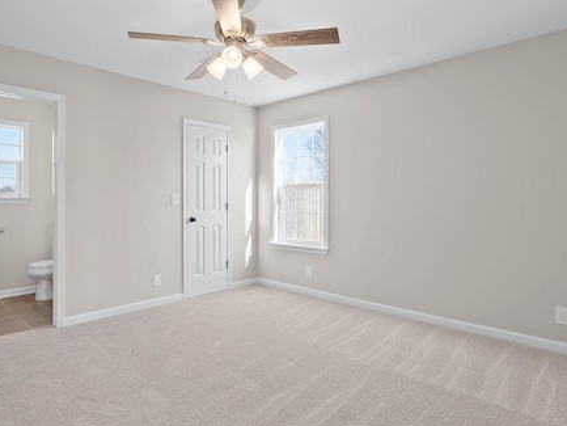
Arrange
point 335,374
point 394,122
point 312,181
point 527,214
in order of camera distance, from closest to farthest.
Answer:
1. point 335,374
2. point 527,214
3. point 394,122
4. point 312,181

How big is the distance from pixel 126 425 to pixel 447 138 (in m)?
3.54

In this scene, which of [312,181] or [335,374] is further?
[312,181]

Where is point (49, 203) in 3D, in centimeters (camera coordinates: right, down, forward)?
(-330, -13, 497)

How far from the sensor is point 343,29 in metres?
3.01

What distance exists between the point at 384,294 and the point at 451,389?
65.9 inches

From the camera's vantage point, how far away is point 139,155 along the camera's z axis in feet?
13.3

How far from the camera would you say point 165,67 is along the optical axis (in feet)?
12.1

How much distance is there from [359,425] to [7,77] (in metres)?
3.81

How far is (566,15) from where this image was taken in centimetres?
292

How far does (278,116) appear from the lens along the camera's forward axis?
5167 mm

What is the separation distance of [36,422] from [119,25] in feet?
9.00

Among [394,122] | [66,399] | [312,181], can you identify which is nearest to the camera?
[66,399]

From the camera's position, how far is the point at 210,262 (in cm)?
486

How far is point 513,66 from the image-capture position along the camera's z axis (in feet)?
11.1

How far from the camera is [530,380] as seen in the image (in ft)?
9.19

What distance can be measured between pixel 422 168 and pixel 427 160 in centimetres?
9

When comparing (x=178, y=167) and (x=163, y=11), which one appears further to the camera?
(x=178, y=167)

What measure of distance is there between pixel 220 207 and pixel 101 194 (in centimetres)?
162

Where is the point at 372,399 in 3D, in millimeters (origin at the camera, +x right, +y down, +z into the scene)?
(539, 1153, 2473)

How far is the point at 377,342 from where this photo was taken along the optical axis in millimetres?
3426

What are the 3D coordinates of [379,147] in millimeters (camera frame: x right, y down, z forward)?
(1033, -732, 4262)

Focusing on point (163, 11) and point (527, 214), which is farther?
point (527, 214)
